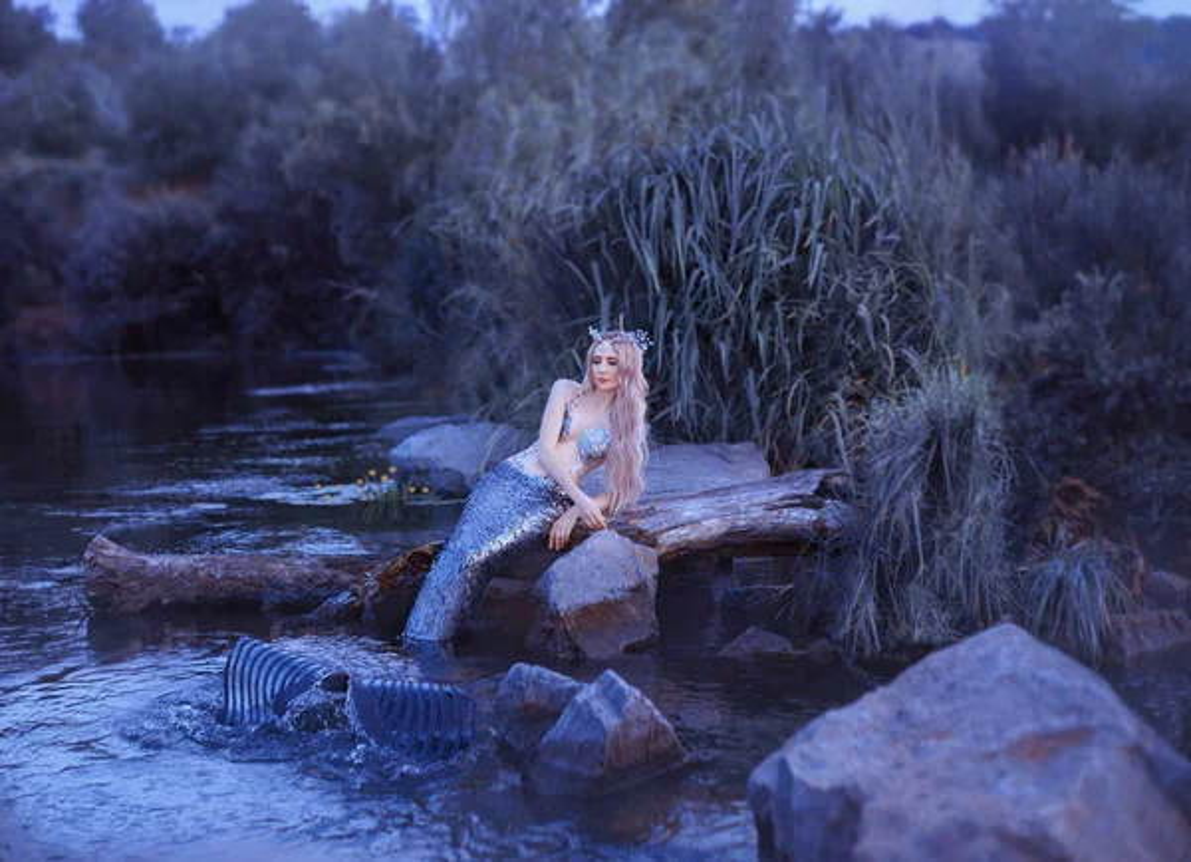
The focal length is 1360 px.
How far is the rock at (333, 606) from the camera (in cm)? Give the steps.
Edge pixels: (306, 619), (358, 595)
Physical span ≈ 28.2 cm
Apparent span = √((358 − 306)² + (619 − 595)²) = 57 px
Depth = focal length × physical span / apparent span = 1360 × 28.2 / 57 = 672.8 cm
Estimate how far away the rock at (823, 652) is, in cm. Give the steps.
Edge pixels: (804, 651), (841, 651)
Physical span ≈ 15.3 cm
Apparent span = 841 − 804 = 37 px
Depth = focal length × physical span / apparent span = 1360 × 15.3 / 37 = 562.4 cm
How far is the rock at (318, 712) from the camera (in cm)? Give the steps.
Edge pixels: (281, 719), (347, 718)
Physical span ≈ 23.9 cm
Apparent span = √((347 − 281)² + (719 − 718)²) = 66 px
Depth = focal length × physical span / apparent span = 1360 × 23.9 / 66 = 492.5 cm
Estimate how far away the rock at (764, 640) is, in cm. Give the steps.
Edge pixels: (720, 651), (796, 648)
Physical span ≈ 32.5 cm
Apparent span = √((796 − 720)² + (651 − 648)²) = 76 px
Depth = focal length × physical span / apparent span = 1360 × 32.5 / 76 = 581.6 cm
